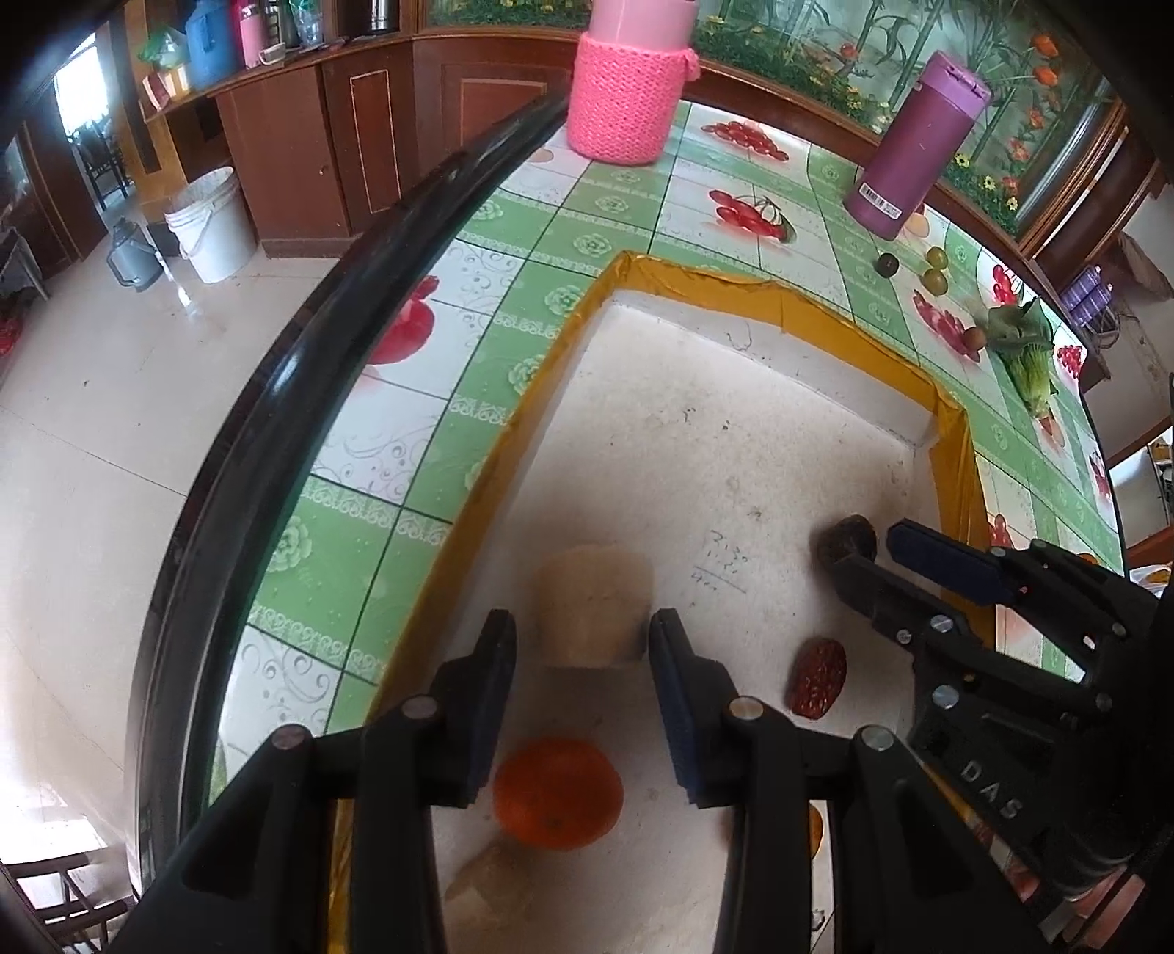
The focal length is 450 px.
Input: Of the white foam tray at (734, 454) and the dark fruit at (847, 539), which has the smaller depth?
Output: dark fruit
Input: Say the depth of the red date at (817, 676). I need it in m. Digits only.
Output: 0.131
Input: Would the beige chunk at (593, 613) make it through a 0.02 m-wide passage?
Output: no
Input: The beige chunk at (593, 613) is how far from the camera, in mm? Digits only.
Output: 111
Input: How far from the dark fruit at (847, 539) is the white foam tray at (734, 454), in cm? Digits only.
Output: 5.6
